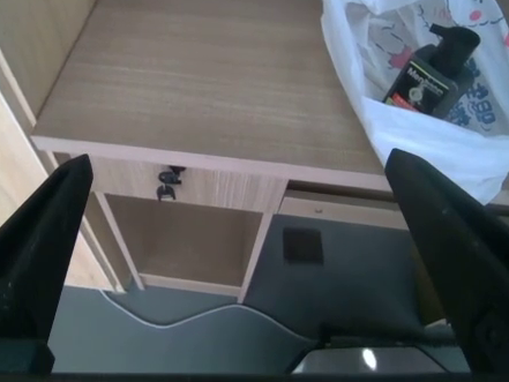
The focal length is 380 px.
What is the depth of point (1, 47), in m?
0.379
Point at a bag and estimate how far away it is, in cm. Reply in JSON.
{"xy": [384, 1], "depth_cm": 53.8}
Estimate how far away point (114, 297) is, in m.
1.045
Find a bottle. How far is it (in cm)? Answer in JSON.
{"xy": [434, 81], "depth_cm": 38.5}
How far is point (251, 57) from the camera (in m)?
0.530
